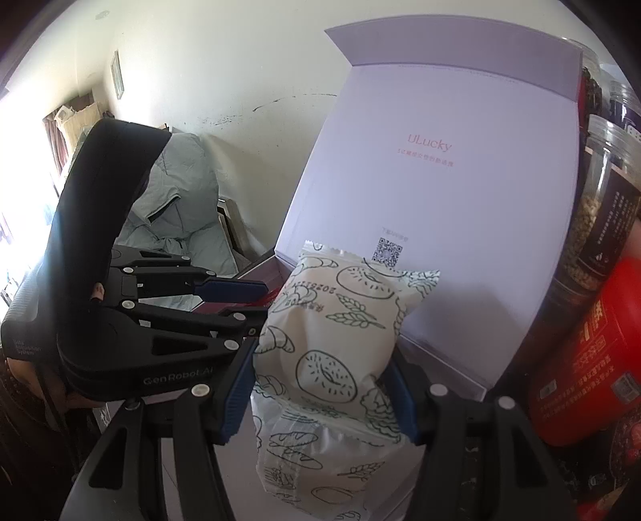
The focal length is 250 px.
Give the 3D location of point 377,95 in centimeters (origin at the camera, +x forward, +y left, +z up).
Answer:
(17.1, -5.4, 16.3)

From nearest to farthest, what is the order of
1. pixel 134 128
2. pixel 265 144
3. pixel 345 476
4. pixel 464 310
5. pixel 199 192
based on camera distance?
pixel 134 128
pixel 345 476
pixel 464 310
pixel 265 144
pixel 199 192

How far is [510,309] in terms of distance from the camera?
0.12m

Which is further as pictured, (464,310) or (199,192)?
(199,192)

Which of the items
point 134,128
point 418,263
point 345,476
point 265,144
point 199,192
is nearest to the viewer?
point 134,128

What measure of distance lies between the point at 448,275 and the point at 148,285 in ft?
0.63

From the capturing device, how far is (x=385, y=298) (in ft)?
0.34

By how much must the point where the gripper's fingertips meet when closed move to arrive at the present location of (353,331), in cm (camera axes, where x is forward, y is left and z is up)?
(-3.6, -1.3, 1.6)

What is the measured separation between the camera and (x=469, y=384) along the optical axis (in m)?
0.13

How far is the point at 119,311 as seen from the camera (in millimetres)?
88

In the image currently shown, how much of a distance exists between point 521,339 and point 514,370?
0.286 feet

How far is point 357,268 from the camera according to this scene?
0.12m

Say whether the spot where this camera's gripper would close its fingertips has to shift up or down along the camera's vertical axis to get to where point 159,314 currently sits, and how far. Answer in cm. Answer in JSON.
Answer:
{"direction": "up", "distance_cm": 1.9}

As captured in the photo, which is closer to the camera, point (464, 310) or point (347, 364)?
point (347, 364)

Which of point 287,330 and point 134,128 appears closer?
point 134,128

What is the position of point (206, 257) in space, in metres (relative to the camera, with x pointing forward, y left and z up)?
(0.704, 0.343, 0.063)

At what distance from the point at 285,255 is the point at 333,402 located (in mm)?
169

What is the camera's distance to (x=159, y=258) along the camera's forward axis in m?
0.15

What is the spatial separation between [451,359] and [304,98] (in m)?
0.44

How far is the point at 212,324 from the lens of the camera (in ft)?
0.37

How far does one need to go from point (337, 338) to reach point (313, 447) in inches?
2.18

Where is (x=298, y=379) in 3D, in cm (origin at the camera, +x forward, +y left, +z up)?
(9.2, 0.8, -4.1)

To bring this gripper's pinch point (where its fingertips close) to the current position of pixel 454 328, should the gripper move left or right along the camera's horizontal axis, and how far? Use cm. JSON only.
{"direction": "right", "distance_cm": 8.6}

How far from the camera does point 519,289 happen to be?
0.11 m

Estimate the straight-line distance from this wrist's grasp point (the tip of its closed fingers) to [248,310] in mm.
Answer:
48

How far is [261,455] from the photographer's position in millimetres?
101

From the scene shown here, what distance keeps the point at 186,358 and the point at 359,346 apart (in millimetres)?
66
